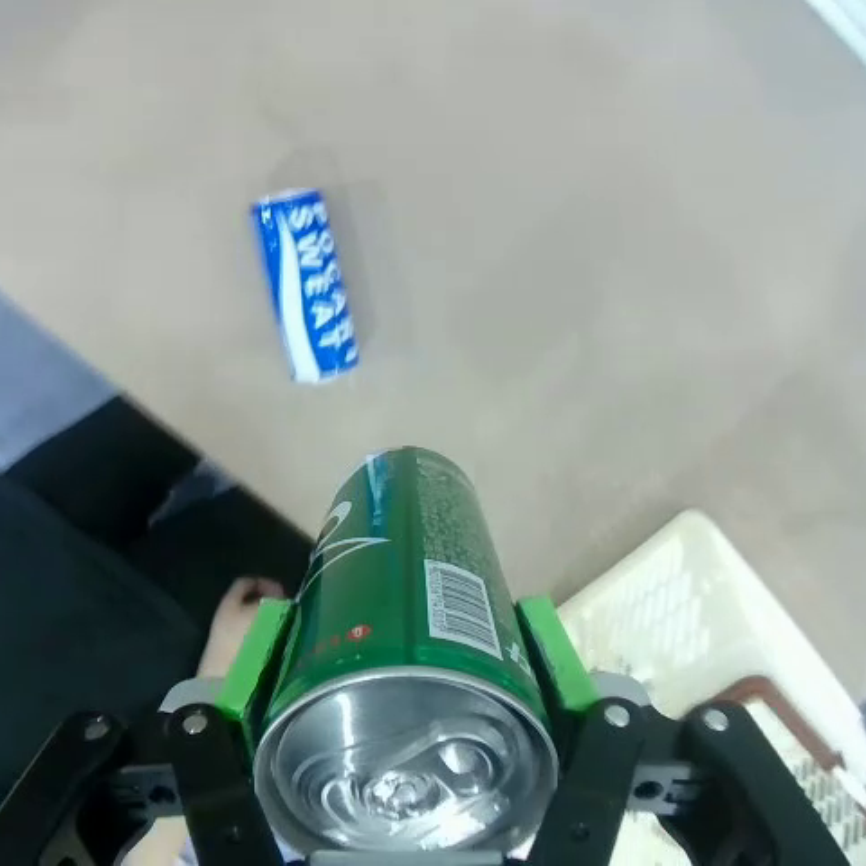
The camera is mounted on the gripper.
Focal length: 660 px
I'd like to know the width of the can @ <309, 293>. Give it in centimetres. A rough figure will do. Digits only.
5
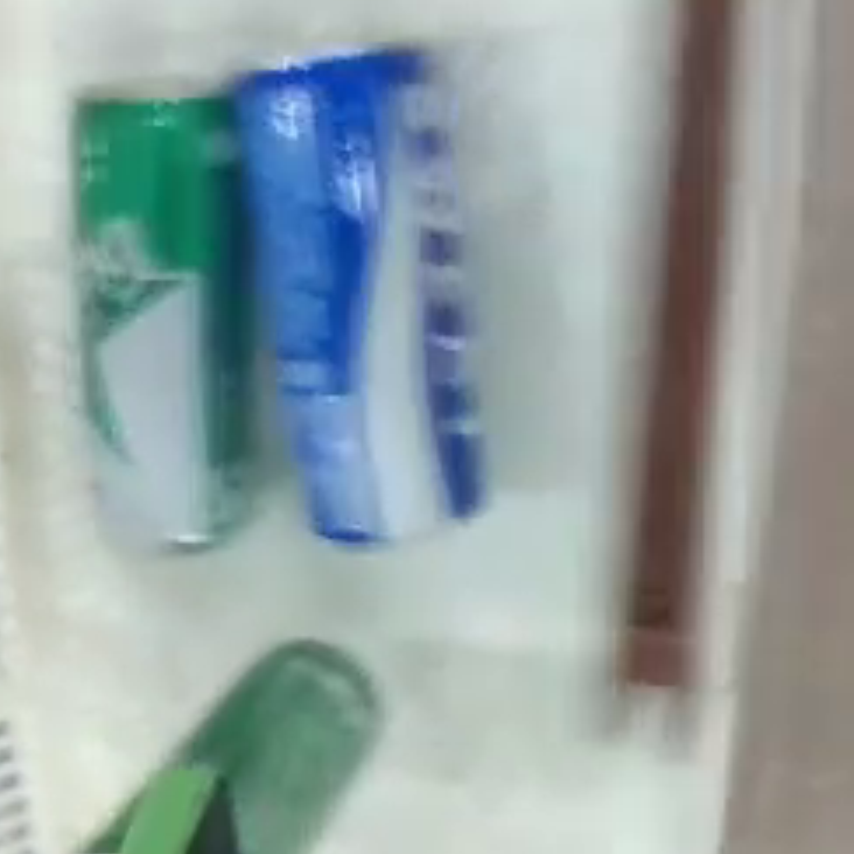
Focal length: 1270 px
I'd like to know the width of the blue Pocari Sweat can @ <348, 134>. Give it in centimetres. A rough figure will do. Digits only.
5
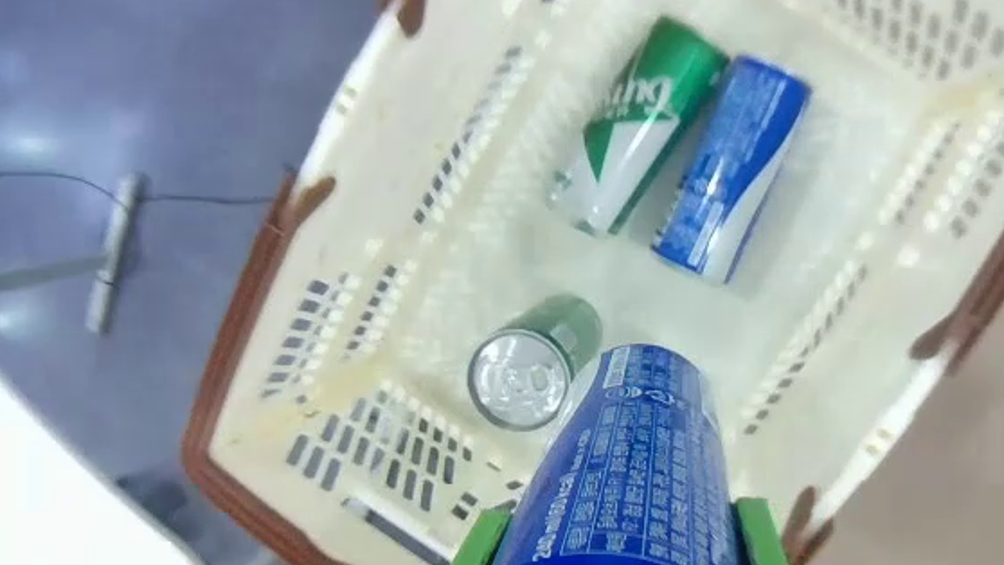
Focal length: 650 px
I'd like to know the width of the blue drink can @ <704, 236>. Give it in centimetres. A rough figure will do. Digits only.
4
